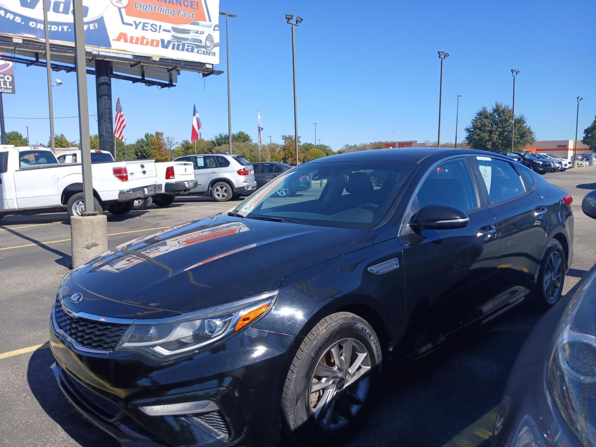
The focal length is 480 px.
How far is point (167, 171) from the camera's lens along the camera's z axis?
13914 mm

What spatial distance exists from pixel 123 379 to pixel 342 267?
3.99 ft

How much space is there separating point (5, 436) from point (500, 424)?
272 cm

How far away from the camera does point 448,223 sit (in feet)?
9.83

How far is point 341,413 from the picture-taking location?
8.65 ft

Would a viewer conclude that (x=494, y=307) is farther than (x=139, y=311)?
Yes

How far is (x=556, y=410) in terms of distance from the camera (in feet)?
4.39

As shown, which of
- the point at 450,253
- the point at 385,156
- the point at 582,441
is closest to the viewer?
the point at 582,441

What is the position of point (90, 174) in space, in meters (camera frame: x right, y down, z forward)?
(-2.76, -0.65, 6.37)

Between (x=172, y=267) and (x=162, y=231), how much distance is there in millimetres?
1251

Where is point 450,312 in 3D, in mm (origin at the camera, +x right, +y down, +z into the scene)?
(1052, 617, 3305)

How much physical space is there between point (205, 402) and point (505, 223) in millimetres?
2811

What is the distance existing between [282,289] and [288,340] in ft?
0.82

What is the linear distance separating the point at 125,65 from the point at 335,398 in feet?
85.2

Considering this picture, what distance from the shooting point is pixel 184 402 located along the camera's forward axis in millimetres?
2104

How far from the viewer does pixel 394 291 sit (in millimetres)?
2850

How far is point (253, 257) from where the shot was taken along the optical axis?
2643mm

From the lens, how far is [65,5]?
22000 millimetres

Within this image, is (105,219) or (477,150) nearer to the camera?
(477,150)

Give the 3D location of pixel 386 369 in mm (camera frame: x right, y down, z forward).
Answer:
(540, 887, 2904)

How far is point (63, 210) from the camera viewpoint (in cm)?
1327

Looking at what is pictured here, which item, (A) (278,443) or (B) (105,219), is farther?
(B) (105,219)

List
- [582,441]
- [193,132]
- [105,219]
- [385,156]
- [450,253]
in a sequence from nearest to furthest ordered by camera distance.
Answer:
[582,441], [450,253], [385,156], [105,219], [193,132]
